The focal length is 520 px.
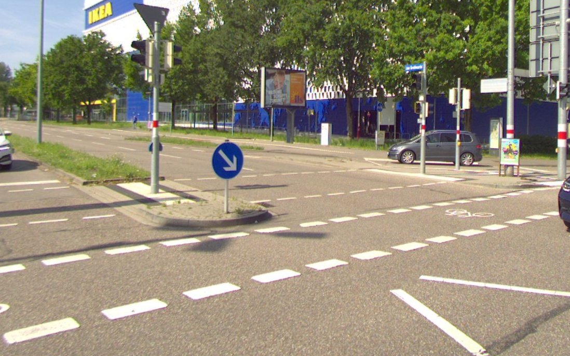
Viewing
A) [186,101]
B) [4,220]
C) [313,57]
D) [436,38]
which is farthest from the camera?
[186,101]

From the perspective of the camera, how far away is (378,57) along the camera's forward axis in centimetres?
3382

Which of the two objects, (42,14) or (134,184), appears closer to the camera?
(134,184)

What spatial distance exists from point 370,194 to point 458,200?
6.09 ft

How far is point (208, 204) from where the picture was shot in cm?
914

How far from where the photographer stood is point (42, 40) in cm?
2300

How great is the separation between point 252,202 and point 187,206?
1.11 m

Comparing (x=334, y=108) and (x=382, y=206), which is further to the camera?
(x=334, y=108)

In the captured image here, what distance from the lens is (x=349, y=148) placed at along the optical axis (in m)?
32.8

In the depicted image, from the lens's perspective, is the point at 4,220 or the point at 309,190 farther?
the point at 309,190

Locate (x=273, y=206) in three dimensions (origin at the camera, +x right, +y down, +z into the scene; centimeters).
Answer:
(-19, 50, 968)

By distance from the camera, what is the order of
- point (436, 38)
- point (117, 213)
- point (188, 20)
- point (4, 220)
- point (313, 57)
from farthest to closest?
point (188, 20)
point (313, 57)
point (436, 38)
point (117, 213)
point (4, 220)

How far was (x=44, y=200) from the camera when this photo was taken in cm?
1038

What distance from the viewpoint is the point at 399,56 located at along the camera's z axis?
3751cm

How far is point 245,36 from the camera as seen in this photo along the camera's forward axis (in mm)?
48682

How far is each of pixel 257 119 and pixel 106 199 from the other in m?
66.3

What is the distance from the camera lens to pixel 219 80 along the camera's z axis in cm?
4858

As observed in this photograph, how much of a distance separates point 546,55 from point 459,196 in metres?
9.32

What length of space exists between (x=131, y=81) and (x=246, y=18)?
79.3 ft

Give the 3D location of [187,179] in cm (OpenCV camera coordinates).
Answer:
(-254, 1, 1382)

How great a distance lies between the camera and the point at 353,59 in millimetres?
43893

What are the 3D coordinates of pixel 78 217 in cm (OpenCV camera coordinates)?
(-329, 59, 860)

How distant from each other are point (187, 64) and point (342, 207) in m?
58.5
